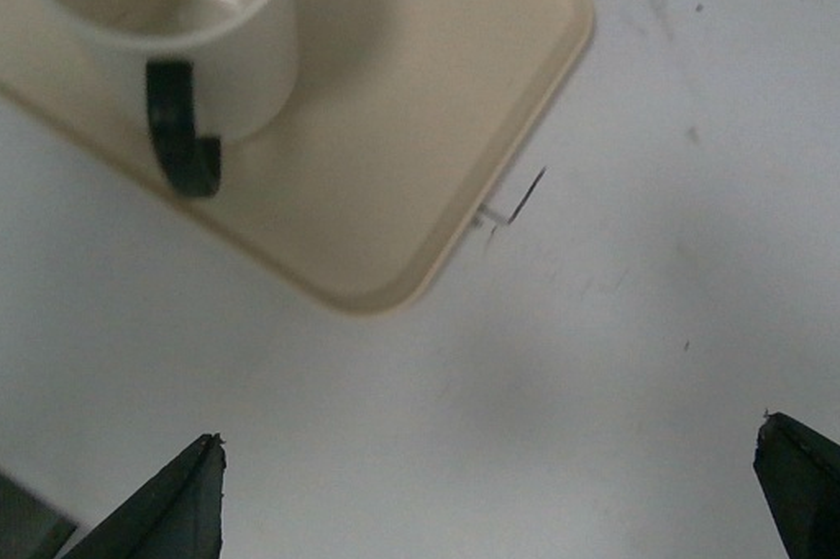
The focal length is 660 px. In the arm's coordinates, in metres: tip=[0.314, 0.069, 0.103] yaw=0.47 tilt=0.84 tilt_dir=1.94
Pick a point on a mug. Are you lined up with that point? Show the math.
Mug: pixel (164, 5)
Where the gripper would land if lowered straight down: (374, 476)
Gap right in the picture ≈ -0.112 m
Gap up in the picture ≈ 0.217 m
Picture right, in the arm's axes = (cos(yaw), sin(yaw)) = (cos(0.47), sin(0.47)) = (0.892, 0.453)
Picture up, in the arm's axes = (-sin(yaw), cos(yaw)) = (-0.453, 0.892)
Move = gap right × picture right + gap up × picture up = -0.112 × (0.892, 0.453) + 0.217 × (-0.453, 0.892) = (-0.198, 0.143) m
Goal = tip + move = (0.314, 0.069) + (-0.198, 0.143) = (0.116, 0.212) m
Length of the move = √((-0.198)² + 0.143²) = 0.244 m
Lined up (within 0.02 m)? 0.244 ≥ 0.02, so no
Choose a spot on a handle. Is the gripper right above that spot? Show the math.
Handle: pixel (184, 138)
Where the gripper would land if lowered straight down: (374, 476)
Gap right in the picture ≈ -0.078 m
Gap up in the picture ≈ 0.111 m
Picture right, in the arm's axes = (cos(yaw), sin(yaw)) = (cos(0.47), sin(0.47)) = (0.892, 0.453)
Picture up, in the arm's axes = (-sin(yaw), cos(yaw)) = (-0.453, 0.892)
Move = gap right × picture right + gap up × picture up = -0.078 × (0.892, 0.453) + 0.111 × (-0.453, 0.892) = (-0.120, 0.064) m
Goal = tip + move = (0.314, 0.069) + (-0.120, 0.064) = (0.194, 0.133) m
Length of the move = √((-0.120)² + 0.064²) = 0.136 m
Lined up (within 0.02 m)? 0.136 ≥ 0.02, so no
